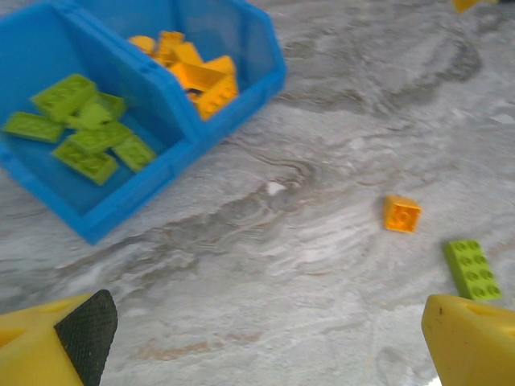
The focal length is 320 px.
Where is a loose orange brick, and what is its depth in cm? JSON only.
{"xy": [401, 215], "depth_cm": 36.3}
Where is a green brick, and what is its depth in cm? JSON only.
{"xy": [473, 269], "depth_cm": 32.9}
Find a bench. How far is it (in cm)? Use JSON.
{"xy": [322, 121], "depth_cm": 43.7}
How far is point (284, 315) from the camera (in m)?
0.316
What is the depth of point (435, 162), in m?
0.415
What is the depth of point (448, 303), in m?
0.081
